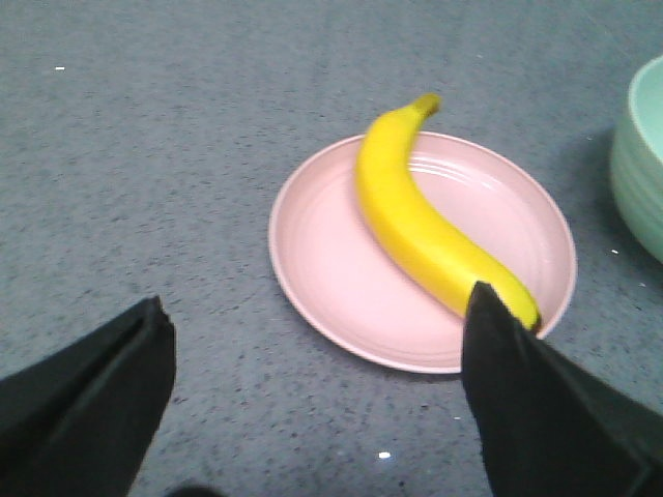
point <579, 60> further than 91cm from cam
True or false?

false

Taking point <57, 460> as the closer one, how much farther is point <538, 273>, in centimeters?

around 25.9cm

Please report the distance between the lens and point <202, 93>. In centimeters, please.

around 46.2cm

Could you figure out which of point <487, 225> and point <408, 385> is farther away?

point <487, 225>

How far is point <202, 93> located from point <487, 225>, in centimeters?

around 27.6cm

